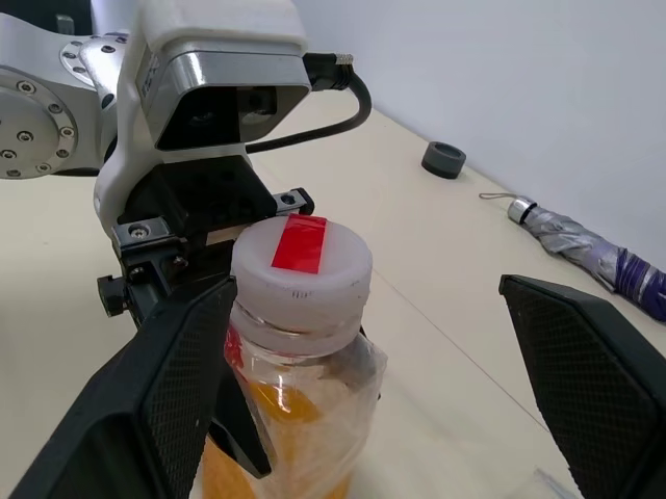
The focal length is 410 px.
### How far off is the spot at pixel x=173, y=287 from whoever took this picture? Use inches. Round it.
6

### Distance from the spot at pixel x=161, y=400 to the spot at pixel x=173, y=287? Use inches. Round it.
3

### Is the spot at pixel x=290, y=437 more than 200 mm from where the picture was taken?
nope

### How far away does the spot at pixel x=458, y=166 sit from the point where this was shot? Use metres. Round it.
0.66

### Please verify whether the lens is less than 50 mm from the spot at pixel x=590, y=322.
nope

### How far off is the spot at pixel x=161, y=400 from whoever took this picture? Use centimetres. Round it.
6

